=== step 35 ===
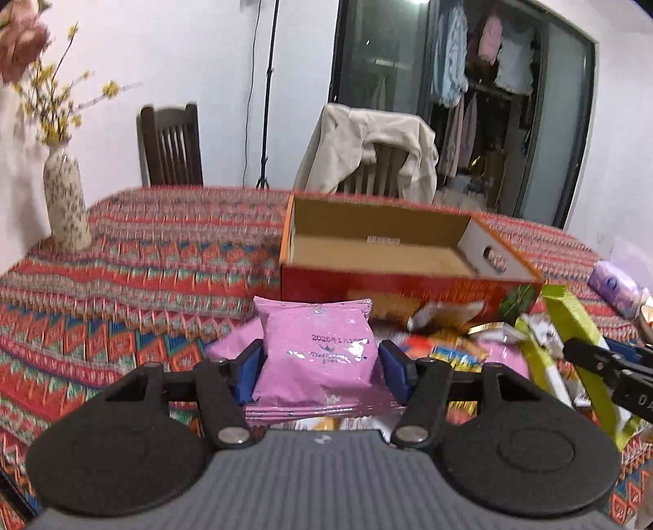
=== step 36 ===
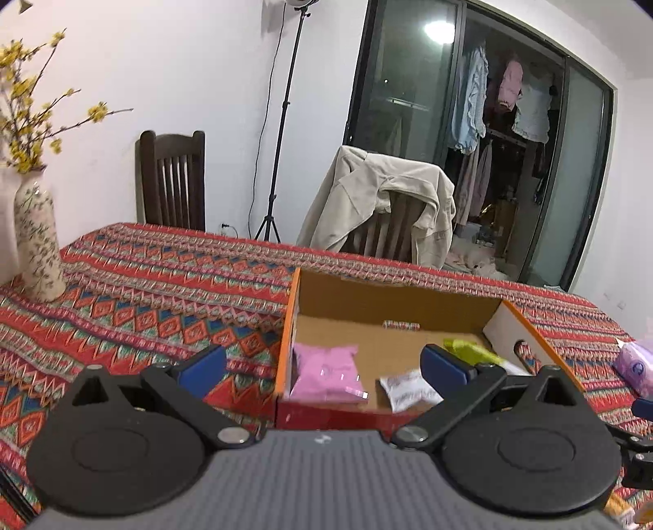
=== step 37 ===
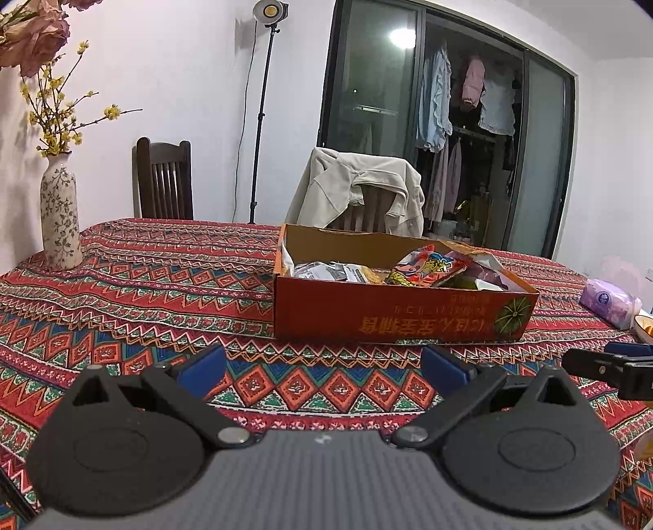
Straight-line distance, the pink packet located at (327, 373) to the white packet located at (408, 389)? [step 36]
8.7 centimeters.
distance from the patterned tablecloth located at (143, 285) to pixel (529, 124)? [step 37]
280.8 centimeters.
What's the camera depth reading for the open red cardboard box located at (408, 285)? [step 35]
29.2 centimeters.
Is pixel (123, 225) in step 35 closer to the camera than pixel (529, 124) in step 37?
Yes.
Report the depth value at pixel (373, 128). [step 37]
198.4 centimeters.
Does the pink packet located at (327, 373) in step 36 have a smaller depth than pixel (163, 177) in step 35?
Yes.
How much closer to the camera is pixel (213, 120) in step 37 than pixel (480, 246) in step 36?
211.4 centimeters.
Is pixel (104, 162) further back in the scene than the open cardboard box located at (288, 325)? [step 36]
Yes.
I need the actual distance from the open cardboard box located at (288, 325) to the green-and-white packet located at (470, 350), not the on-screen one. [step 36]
21.2 centimeters.
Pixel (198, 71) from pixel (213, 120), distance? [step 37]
30.3 centimeters.
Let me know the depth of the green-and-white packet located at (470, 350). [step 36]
31.7 centimeters.
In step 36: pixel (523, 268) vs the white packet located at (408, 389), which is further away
Pixel (523, 268).
